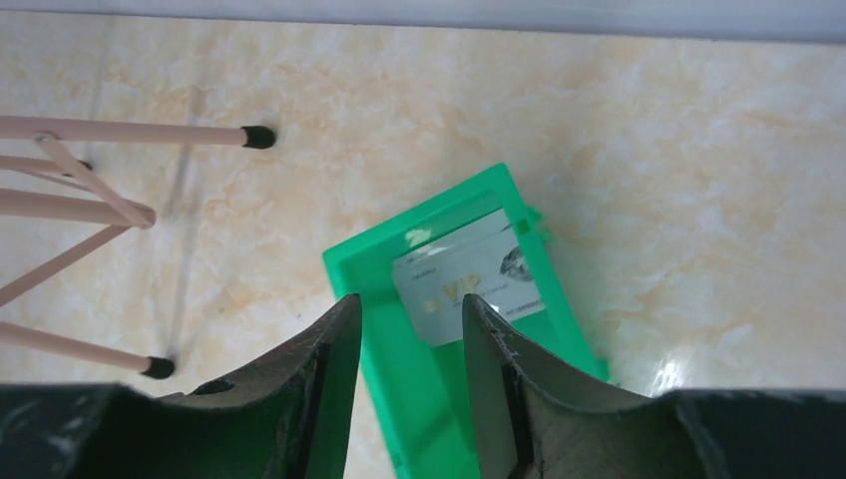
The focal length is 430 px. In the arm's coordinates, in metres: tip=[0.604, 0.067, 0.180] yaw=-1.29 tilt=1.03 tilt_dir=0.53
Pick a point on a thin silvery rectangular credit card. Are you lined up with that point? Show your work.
Thin silvery rectangular credit card: pixel (480, 268)
Going straight down, the gripper lands at: (500, 297)
Offset right in the image ≈ -0.008 m
Offset up in the image ≈ 0.019 m
Image right, in the arm's axes = (cos(yaw), sin(yaw)) = (cos(-1.29), sin(-1.29)) = (0.277, -0.961)
Image up, in the arm's axes = (-sin(yaw), cos(yaw)) = (0.961, 0.277)
Move = offset right * image right + offset up * image up = -0.008 * (0.277, -0.961) + 0.019 * (0.961, 0.277) = (0.016, 0.013) m
Target = tip + move = (0.604, 0.067) + (0.016, 0.013) = (0.620, 0.080) m
Distance to move = sqrt(0.016^2 + 0.013^2) = 0.021 m
Lined up (within 0.02 m)? 0.021 >= 0.02, so no
